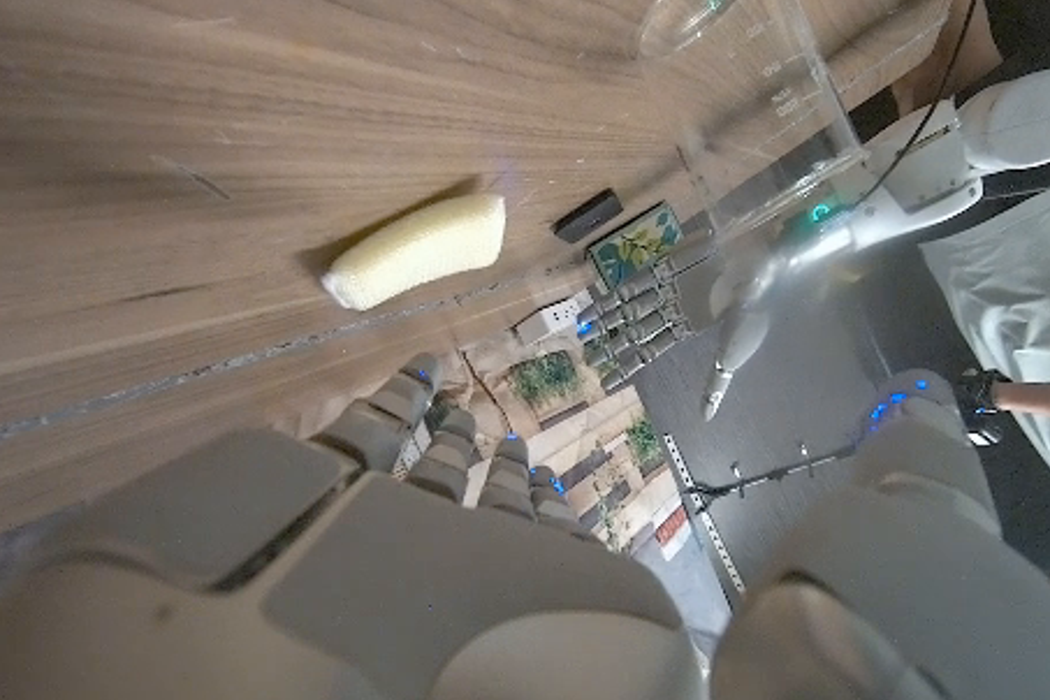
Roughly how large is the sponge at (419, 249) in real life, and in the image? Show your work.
True span ~ 10.3 cm
Opposite edges: (322, 284), (503, 219)
Span in pixels = sqrt((503 - 322)**2 + (284 - 219)**2) = 192 px
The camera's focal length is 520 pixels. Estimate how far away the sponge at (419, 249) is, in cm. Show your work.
Depth = focal length * true span / span in pixels = 520 * 10.3 / 192 = 27.9 cm
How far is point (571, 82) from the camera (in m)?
0.242
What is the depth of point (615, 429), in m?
1.119
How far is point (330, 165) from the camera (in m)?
0.202
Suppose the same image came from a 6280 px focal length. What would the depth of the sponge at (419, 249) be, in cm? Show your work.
Depth = focal length * true span / span in pixels = 6280 * 10.3 / 192 = 336.9 cm
